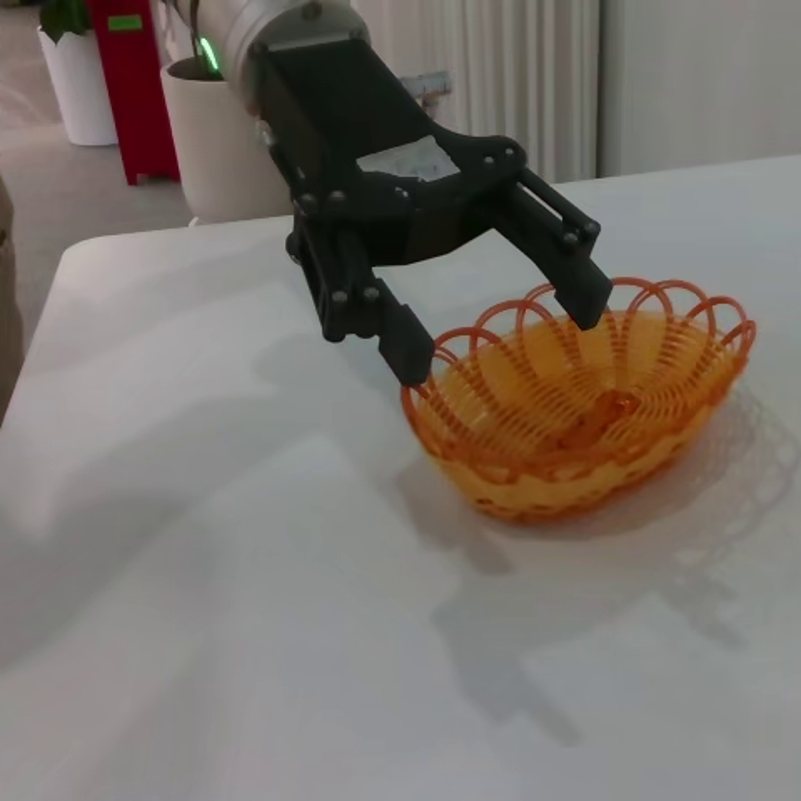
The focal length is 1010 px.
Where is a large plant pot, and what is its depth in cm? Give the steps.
Pixel: (74, 65)
Edge pixels: (66, 33), (96, 145)
Apparent size = sqrt((96 - 66)**2 + (145 - 33)**2) = 116 px
Real size ~ 33.9 cm
Distance = focal length * real size / apparent size = 1010 * 33.9 / 116 = 295.2 cm
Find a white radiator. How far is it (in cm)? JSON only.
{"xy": [519, 59], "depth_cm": 183.8}
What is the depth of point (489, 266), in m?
0.64
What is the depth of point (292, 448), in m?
0.47
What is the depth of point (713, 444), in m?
0.45
